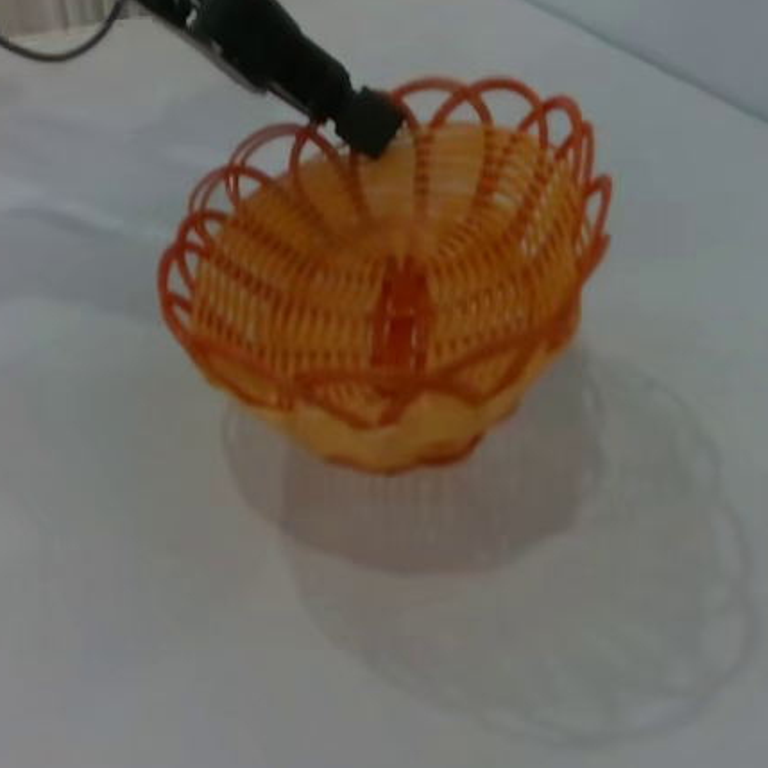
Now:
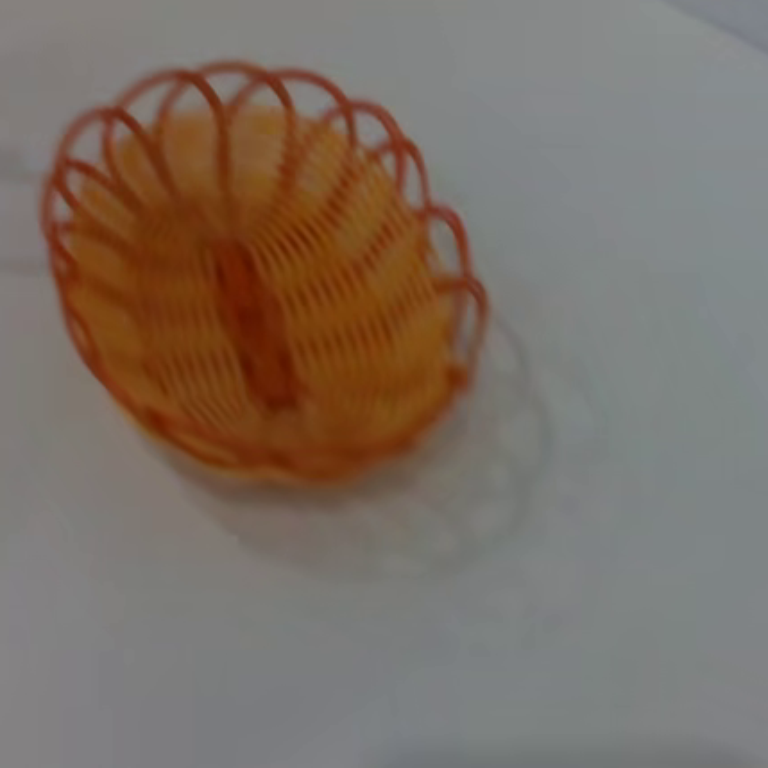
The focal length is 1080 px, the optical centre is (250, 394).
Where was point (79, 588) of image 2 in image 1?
[258, 721]
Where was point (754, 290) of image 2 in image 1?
out of view
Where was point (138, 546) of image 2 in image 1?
[332, 692]
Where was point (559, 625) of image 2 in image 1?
out of view
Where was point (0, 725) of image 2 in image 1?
out of view
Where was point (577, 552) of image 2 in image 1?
out of view
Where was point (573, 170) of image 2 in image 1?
out of view
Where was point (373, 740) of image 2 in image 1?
out of view
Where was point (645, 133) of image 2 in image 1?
out of view
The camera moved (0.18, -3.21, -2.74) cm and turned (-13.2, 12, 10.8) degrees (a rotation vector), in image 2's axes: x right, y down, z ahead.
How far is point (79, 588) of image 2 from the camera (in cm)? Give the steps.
Same point in image 1: (258, 721)
Lens distortion: small
With the camera's turn undone = (258, 721) rotated by (13.2, -12, -10.8) degrees = (71, 480)
Parallax in y = 480 − 588 = -108 px
Pixels from centre = 480 − 394 = 86 px
Depth = (focal length × move down − pixels from centre × move ahead) ÷ parallax = (1080 × (-3.21) − 86 × (-2.74)) ÷ (-108) = (-3466.8 − (-235.64)) ÷ (-108) = -3231.16 ÷ (-108) = 29.9 cm
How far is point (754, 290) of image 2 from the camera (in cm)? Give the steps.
Same point in image 1: out of view, so can't triangulate
Depth ≈ 35.7 cm
